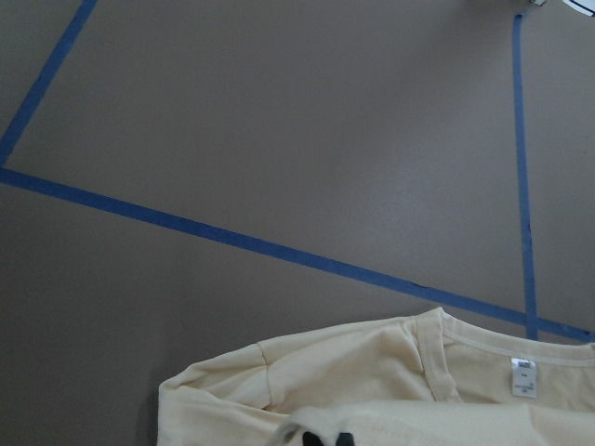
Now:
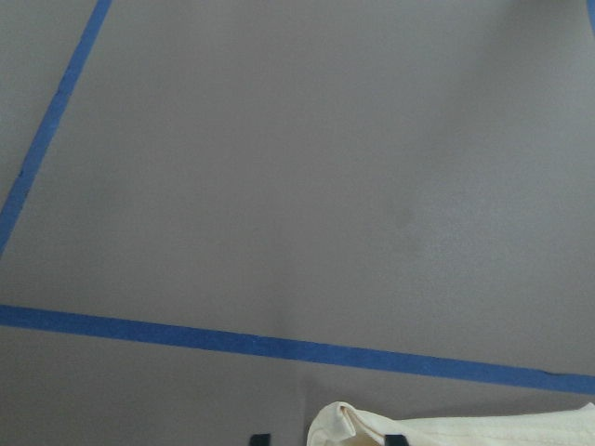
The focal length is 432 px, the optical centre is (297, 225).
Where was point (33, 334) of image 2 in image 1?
[40, 197]
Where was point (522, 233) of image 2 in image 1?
[420, 189]
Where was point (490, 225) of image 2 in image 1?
[397, 179]
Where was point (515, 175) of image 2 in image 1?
[425, 147]
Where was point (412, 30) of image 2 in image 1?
[370, 22]
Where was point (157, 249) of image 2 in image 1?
[142, 152]
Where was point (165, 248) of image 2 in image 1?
[149, 153]
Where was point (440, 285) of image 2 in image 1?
[351, 214]
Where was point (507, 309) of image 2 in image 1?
[396, 238]
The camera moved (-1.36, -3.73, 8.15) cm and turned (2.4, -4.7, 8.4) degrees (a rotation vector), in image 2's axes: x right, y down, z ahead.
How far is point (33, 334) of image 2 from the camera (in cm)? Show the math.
In image 1: (40, 197)
Lens distortion: small
Corrected for the turn = (40, 197) rotated by (-2.4, 4.7, -8.4) degrees = (86, 250)
Shift in y = 250 - 334 = -84 px
Pixels from centre = 250 - 225 = 25 px
Depth = (focal length * move down - pixels from centre * move ahead) / shift = (432 * (-3.73) - 25 * 8.15) / (-84) = (-1611.36 - 203.75) / (-84) = -1815.11 / (-84) = 21.6 cm
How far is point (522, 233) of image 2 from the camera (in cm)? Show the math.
In image 1: (420, 189)
Lens distortion: small
Corrected for the turn = (420, 189) rotated by (-2.4, 4.7, -8.4) degrees = (453, 186)
Shift in x = 453 - 522 = -69 px
Pixels from centre = 453 - 297 = 156 px
Depth = (focal length * move right - pixels from centre * move ahead) / shift = (432 * (-1.36) - 156 * 8.15) / (-69) = (-587.52 - 1271.4) / (-69) = -1858.92 / (-69) = 26.9 cm
